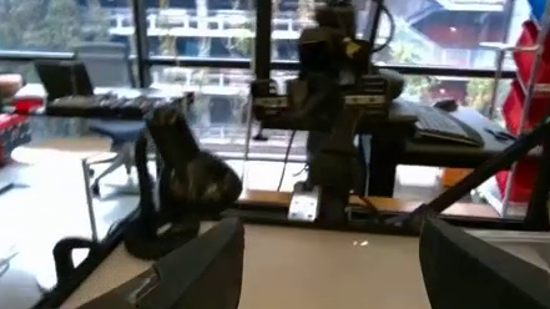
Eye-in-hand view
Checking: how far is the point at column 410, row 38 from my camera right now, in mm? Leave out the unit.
3359
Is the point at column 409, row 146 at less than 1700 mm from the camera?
yep
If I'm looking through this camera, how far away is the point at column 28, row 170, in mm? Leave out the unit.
3545
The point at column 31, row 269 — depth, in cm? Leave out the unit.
211.9
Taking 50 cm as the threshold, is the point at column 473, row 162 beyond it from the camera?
yep
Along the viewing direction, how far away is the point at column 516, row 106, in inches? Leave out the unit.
93.0
